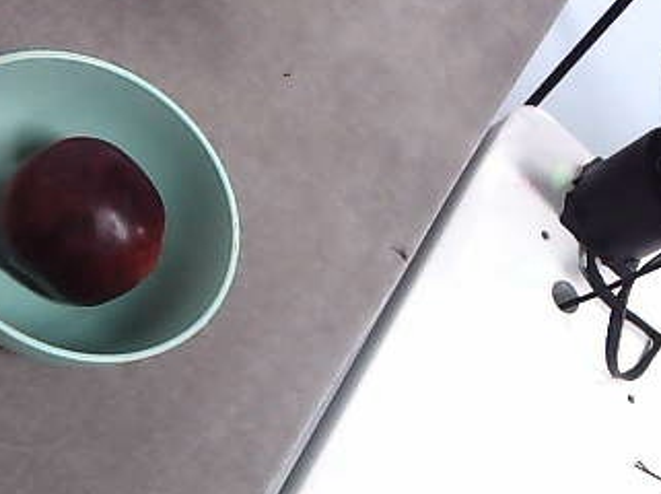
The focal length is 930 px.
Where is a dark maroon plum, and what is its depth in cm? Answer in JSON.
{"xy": [81, 206], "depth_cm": 33.8}
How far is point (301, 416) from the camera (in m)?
0.424
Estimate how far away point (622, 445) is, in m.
0.519
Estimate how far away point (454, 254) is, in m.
0.497
